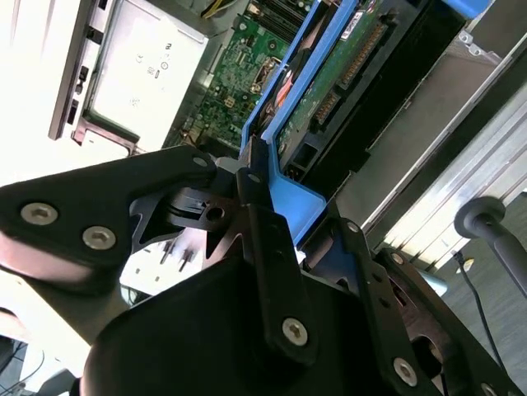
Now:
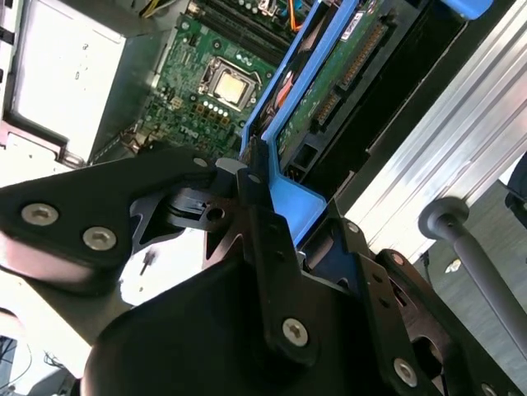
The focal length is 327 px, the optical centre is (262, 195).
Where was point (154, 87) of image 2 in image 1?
[207, 86]
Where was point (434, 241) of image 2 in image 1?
[468, 240]
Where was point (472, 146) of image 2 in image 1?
[512, 147]
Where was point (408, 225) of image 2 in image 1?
[444, 224]
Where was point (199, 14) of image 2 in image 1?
[259, 15]
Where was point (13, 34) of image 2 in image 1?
[102, 34]
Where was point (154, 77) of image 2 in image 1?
[207, 76]
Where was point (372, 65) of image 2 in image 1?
moved
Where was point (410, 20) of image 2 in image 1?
moved
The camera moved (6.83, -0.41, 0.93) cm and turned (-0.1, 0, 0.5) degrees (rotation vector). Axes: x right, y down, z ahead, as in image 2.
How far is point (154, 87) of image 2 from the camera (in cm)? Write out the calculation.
Match in image 1: (207, 86)
Lens distortion: small
Without the rotation = (207, 86) rotated by (0.1, 0, -0.5) degrees = (206, 86)
Disparity in x = 206 - 154 = 52 px
Pixels from centre = 206 - 262 = -56 px
Depth = (focal length × move right - pixels from centre × move ahead) / disparity = (327 × 6.83 - (-56) × 0.93) / 52 = (2233.41 - (-52.08)) / 52 = 2285.49 / 52 = 44.0 cm
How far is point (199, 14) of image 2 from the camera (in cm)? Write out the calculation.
Match in image 1: (259, 15)
Lens distortion: small
Without the rotation = (259, 15) rotated by (0.1, 0, -0.5) degrees = (257, 14)
Disparity in x = 257 - 199 = 58 px
Pixels from centre = 257 - 262 = -5 px
Depth = (focal length × move right - pixels from centre × move ahead) / disparity = (327 × 6.83 - (-5) × 0.93) / 58 = (2233.41 - (-4.65)) / 58 = 2238.06 / 58 = 38.6 cm
